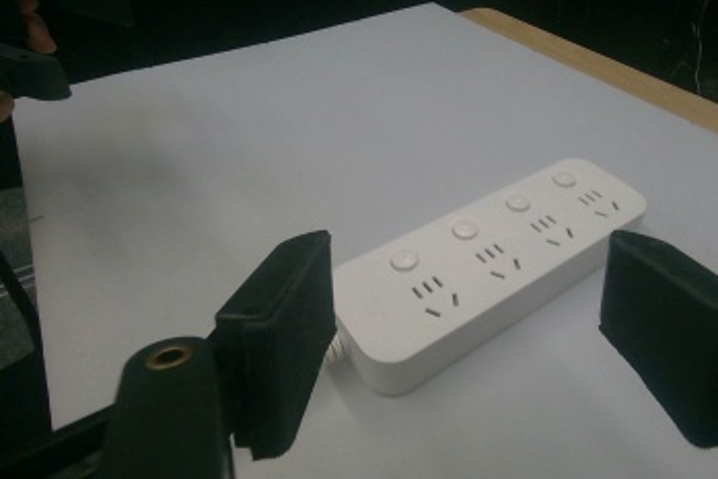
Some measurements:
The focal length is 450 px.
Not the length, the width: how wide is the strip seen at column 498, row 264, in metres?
Around 0.073 metres across.
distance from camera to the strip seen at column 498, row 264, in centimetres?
I'd say 24.4 centimetres.
